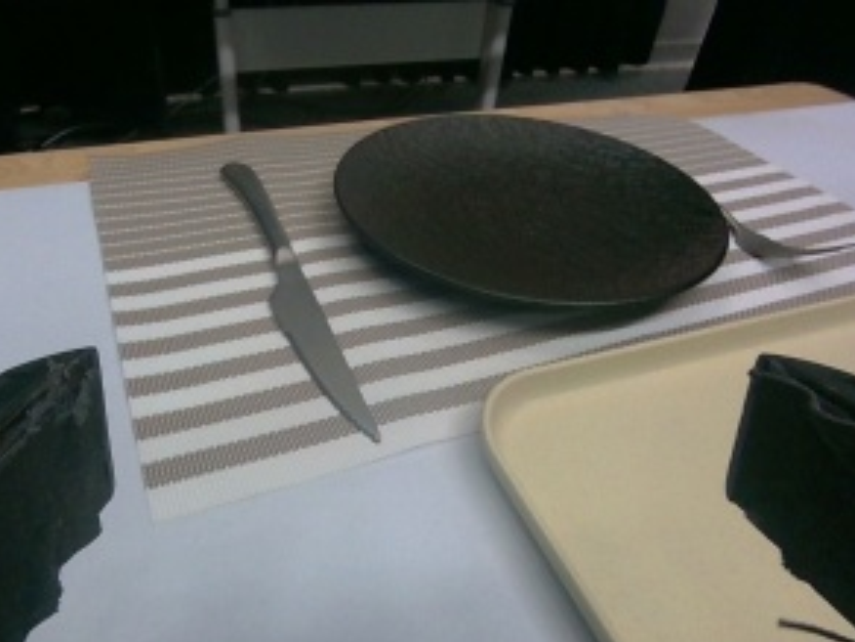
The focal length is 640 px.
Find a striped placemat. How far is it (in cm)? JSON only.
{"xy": [241, 432], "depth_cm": 23.7}
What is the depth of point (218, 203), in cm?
36.5
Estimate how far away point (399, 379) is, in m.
0.262
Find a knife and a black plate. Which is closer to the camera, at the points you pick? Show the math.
Knife: pixel (303, 321), depth: about 28.5 cm
Black plate: pixel (516, 206), depth: about 36.2 cm
Compare the depths: 28.5 < 36.2
Closer to the camera: knife
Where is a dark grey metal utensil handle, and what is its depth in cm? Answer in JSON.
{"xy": [241, 177], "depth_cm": 37.8}
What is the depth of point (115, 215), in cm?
34.6
